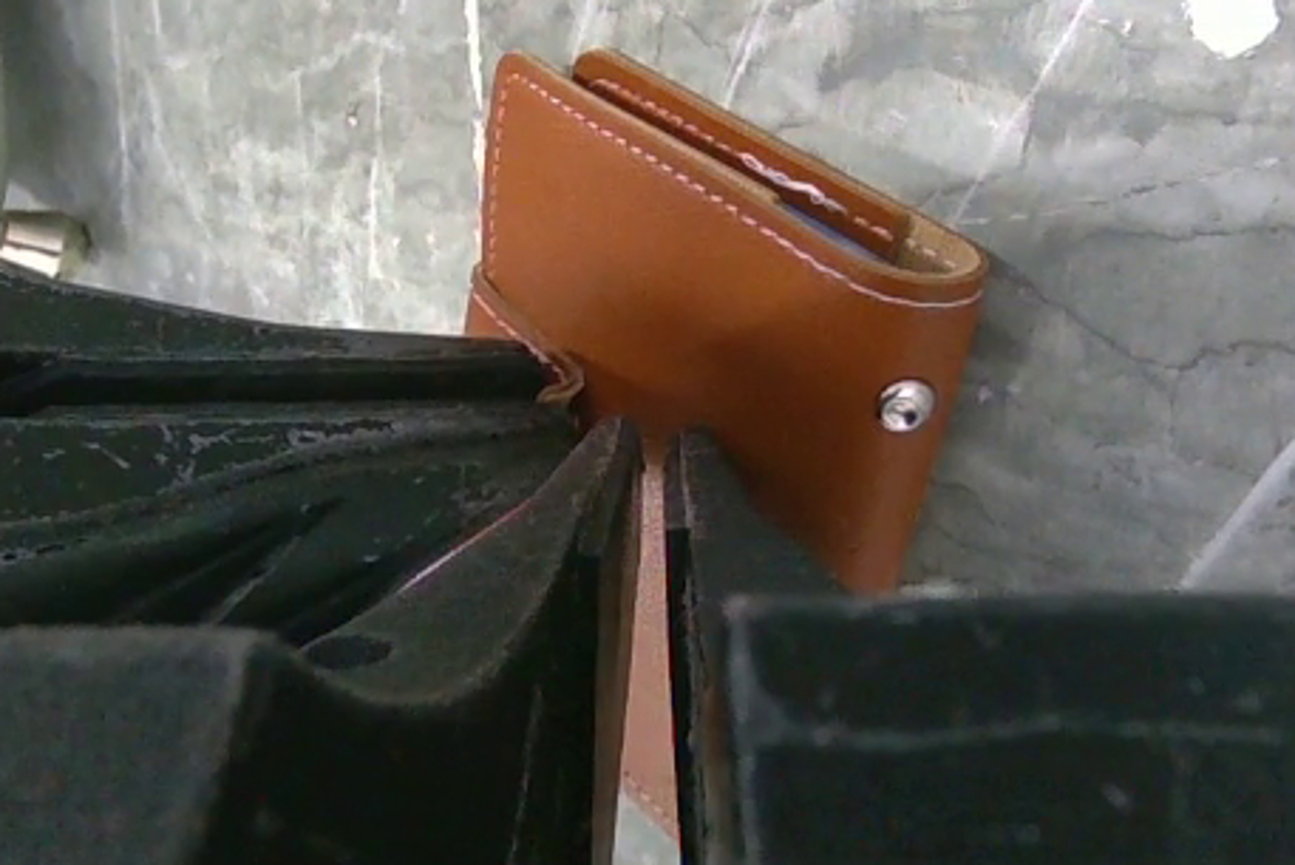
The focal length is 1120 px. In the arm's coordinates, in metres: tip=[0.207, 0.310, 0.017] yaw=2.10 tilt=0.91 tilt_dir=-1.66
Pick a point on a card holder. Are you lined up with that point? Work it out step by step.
Card holder: pixel (735, 304)
Where the gripper would land if it went straight down: (741, 405)
Offset right in the image ≈ 0.012 m
Offset up in the image ≈ 0.022 m
Image right, in the arm's axes = (cos(yaw), sin(yaw)) = (cos(2.10), sin(2.10)) = (-0.505, 0.863)
Image up, in the arm's axes = (-sin(yaw), cos(yaw)) = (-0.863, -0.505)
Move = offset right × image right + offset up × image up = 0.012 × (-0.505, 0.863) + 0.022 × (-0.863, -0.505) = (-0.025, -0.001) m
Goal = tip + move = (0.207, 0.310) + (-0.025, -0.001) = (0.182, 0.309) m
Length of the move = √((-0.025)² + (-0.001)²) = 0.025 m
Lined up (within 0.02 m)? 0.025 ≥ 0.02, so no
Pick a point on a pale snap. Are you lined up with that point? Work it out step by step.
Pale snap: pixel (905, 398)
Where the gripper would land if it went straight down: (741, 405)
Offset right in the image ≈ 0.035 m
Offset up in the image ≈ 0.019 m
Image right, in the arm's axes = (cos(yaw), sin(yaw)) = (cos(2.10), sin(2.10)) = (-0.505, 0.863)
Image up, in the arm's axes = (-sin(yaw), cos(yaw)) = (-0.863, -0.505)
Move = offset right × image right + offset up × image up = 0.035 × (-0.505, 0.863) + 0.019 × (-0.863, -0.505) = (-0.034, 0.021) m
Goal = tip + move = (0.207, 0.310) + (-0.034, 0.021) = (0.173, 0.331) m
Length of the move = √((-0.034)² + 0.021²) = 0.040 m
Lined up (within 0.02 m)? 0.040 ≥ 0.02, so no
